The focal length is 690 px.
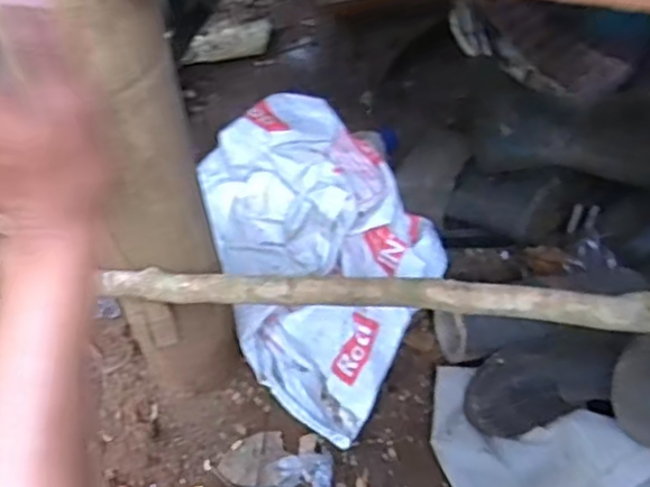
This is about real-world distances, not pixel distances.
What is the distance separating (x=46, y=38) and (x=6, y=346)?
23.5 centimetres

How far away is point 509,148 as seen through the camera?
945mm

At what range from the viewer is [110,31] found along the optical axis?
17.62 inches

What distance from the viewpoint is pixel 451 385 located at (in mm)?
865

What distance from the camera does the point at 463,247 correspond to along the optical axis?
3.285 feet

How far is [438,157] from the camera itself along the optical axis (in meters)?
1.071

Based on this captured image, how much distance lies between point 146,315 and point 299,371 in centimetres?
25.1

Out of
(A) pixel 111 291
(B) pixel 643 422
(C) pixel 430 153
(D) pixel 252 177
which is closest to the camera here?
(A) pixel 111 291

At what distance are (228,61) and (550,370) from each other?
0.835 meters

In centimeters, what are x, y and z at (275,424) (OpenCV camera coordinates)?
(-6.2, 22.8, 86.6)

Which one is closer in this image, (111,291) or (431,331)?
(111,291)

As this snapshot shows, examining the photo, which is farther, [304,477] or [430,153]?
[430,153]

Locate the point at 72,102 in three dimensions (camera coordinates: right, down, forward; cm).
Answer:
(-10.3, -5.8, 27.9)

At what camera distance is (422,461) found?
84.5 centimetres

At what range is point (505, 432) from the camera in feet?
2.655

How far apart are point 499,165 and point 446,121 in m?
0.221

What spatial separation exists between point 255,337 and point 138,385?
16.7cm

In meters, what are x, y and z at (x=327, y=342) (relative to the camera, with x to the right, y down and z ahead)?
(0.003, 0.127, 0.877)

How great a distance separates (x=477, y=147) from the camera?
1.001 meters

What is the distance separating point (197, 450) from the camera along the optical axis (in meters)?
0.861

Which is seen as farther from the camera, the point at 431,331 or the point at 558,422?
the point at 431,331

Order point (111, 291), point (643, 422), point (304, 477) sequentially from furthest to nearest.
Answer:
point (304, 477)
point (643, 422)
point (111, 291)

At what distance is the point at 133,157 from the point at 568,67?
864 millimetres
